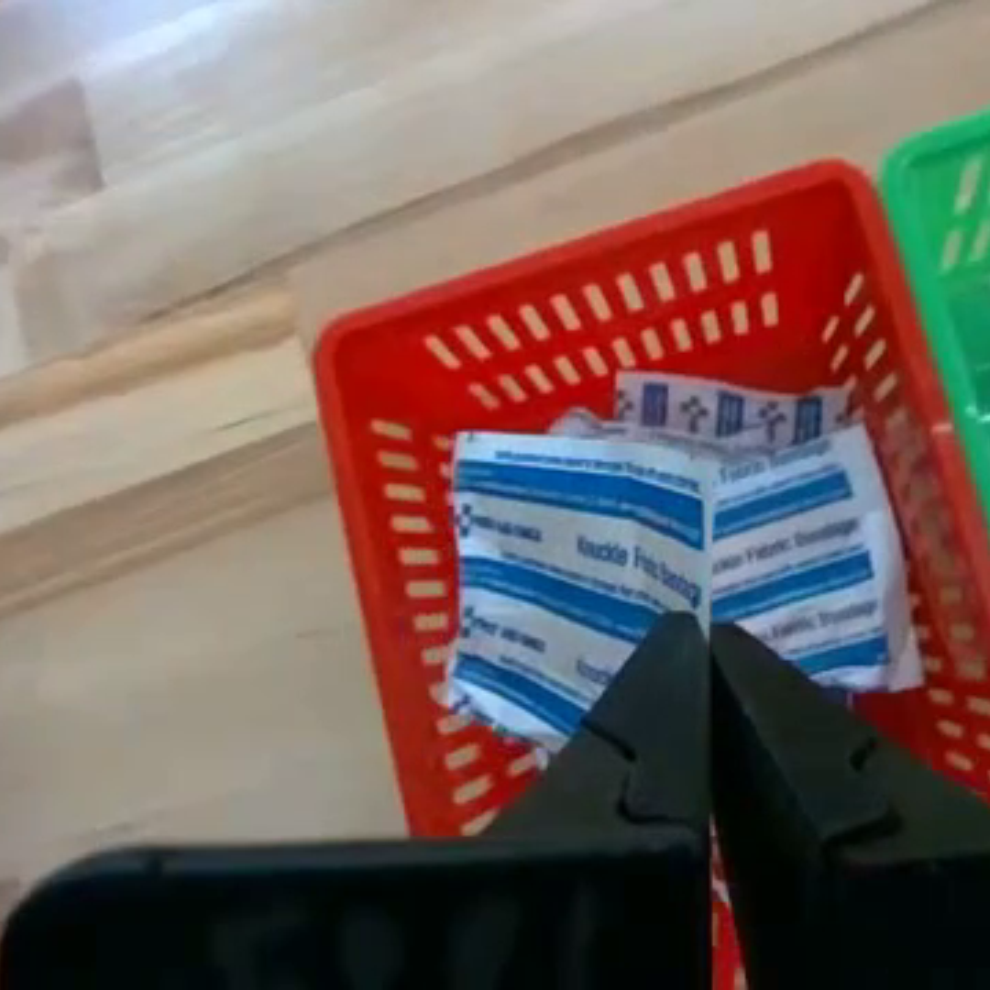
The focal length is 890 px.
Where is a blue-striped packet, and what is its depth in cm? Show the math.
Position in the image: (578, 510)
Edge pixels: (460, 587), (707, 597)
Span in pixels = √((707 − 460)² + (597 − 587)²) = 247 px
Physical span ≈ 5.4 cm
Depth = focal length × physical span ÷ span in pixels = 890 × 5.4 ÷ 247 = 19.5 cm
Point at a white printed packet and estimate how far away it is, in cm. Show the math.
Position in the image: (754, 422)
Edge pixels: (614, 404), (839, 423)
Span in pixels = √((839 − 614)² + (423 − 404)²) = 226 px
Physical span ≈ 5.3 cm
Depth = focal length × physical span ÷ span in pixels = 890 × 5.3 ÷ 226 = 20.9 cm
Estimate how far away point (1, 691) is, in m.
0.246
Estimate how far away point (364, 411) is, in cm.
18.3
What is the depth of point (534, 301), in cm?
18.4
